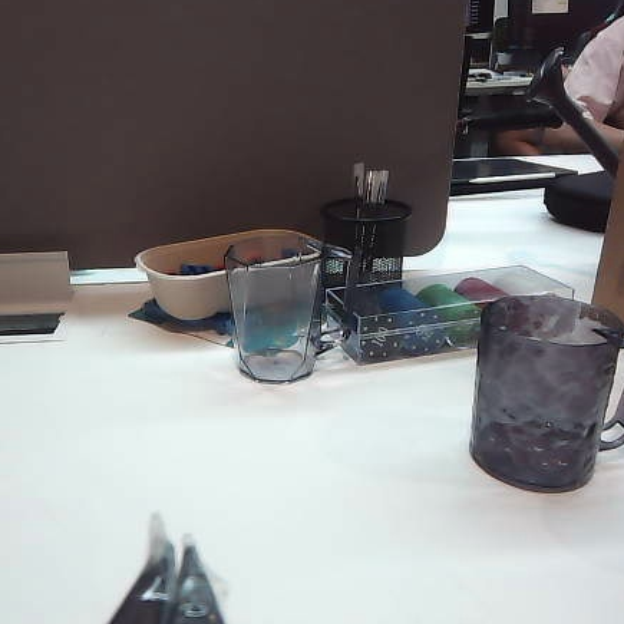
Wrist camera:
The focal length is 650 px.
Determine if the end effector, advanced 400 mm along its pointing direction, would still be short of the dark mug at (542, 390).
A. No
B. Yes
A.
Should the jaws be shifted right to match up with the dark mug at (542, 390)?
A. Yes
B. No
A.
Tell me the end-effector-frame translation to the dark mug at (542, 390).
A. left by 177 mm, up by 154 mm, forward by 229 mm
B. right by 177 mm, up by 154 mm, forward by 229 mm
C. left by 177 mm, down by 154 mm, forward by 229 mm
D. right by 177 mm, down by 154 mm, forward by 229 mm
D.
